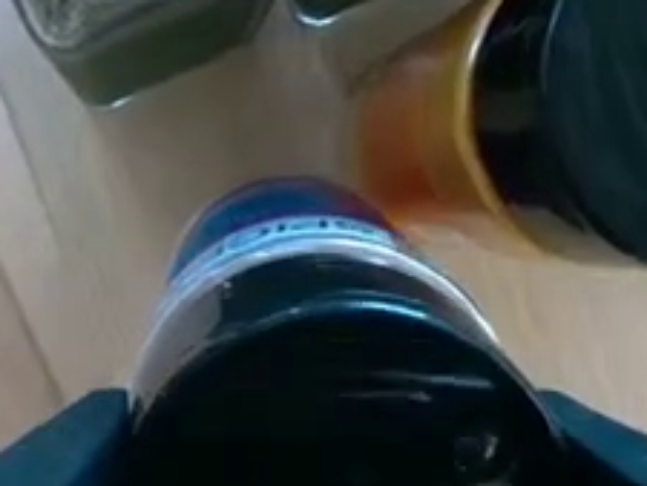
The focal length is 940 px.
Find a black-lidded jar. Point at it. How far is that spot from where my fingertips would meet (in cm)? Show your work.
Where the fingertips would meet: pixel (334, 434), depth ≈ 10.9 cm
Black-lidded jar: pixel (337, 478), depth ≈ 8.7 cm
Ahead = object depth − fingertip depth = 8.7 − 10.9 = -2.2 cm
Right of the fingertips ≈ -0.2 cm
Down from the fingertips ≈ 0.0 cm
Total distance = √(ahead² + right² + down²) = √((-2.2)² + (-0.2)² + 0.0²) = 2.2 cm
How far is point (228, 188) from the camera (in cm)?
21.0
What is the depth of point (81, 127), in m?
0.21
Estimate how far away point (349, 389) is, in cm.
8.6
